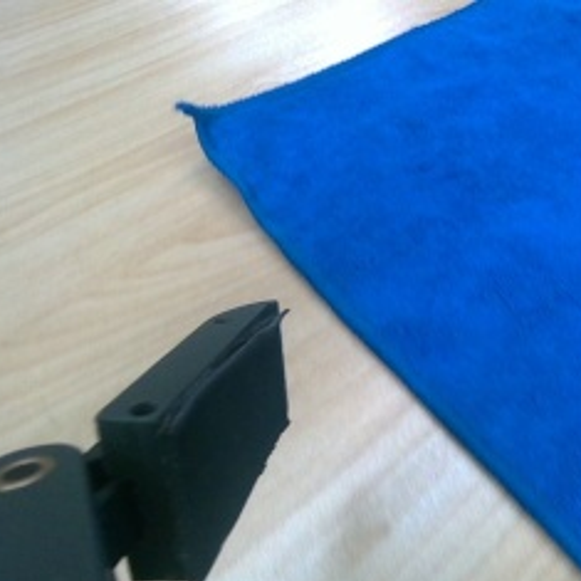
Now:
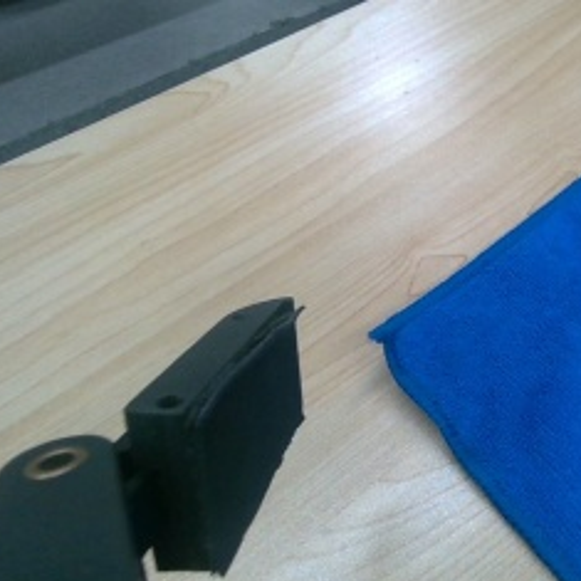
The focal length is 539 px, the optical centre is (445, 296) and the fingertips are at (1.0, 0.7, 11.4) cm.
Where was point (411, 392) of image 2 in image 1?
[224, 168]
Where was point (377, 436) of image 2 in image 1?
[185, 205]
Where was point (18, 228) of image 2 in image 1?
out of view
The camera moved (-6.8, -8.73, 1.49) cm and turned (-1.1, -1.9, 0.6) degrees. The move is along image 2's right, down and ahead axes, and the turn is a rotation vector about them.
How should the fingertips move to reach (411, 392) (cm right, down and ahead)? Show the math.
Same point in image 1: (224, 168)
Lens distortion: small
With the camera's turn undone = (224, 168) rotated by (1.1, 1.9, -0.6) degrees = (242, 161)
Disparity in y = 161 − 392 = -231 px
Pixels from centre = 161 − 296 = -135 px
Depth = (focal length × move down − pixels from centre × move ahead) ÷ disparity = (539 × (-8.73) − (-135) × 1.49) ÷ (-231) = (-4705.47 − (-201.15)) ÷ (-231) = -4504.32 ÷ (-231) = 19.5 cm
Right of the camera = (x − centre x) × depth ÷ focal length = (411 − 445) × 19.5 ÷ 539 = -1.2 cm
Down from the camera = (y − centre y) × depth ÷ focal length = (392 − 296) × 19.5 ÷ 539 = 3.5 cm
From the fingertips = (right, down, depth) − fingertips = (-1.2, 3.5, 19.5) − (1.0, 0.7, 11.4) = (-2.2, 2.8, 8.1) cm
Between the fingers? no
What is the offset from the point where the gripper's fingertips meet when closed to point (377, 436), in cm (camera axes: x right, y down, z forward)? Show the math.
Same point in image 1: (185, 205)
Lens distortion: small
With the camera's turn undone = (185, 205) rotated by (1.1, 1.9, -0.6) degrees = (205, 198)
Disparity in y = 198 − 436 = -238 px
Pixels from centre = 198 − 296 = -98 px
Depth = (focal length × move down − pixels from centre × move ahead) ÷ disparity = (539 × (-8.73) − (-98) × 1.49) ÷ (-238) = (-4705.47 − (-146.02)) ÷ (-238) = -4559.45 ÷ (-238) = 19.2 cm
Right of the camera = (x − centre x) × depth ÷ focal length = (377 − 445) × 19.2 ÷ 539 = -2.4 cm
Down from the camera = (y − centre y) × depth ÷ focal length = (436 − 296) × 19.2 ÷ 539 = 5.0 cm
From the fingertips = (right, down, depth) − fingertips = (-2.4, 5.0, 19.2) − (1.0, 0.7, 11.4) = (-3.4, 4.3, 7.8) cm
Between the fingers? no
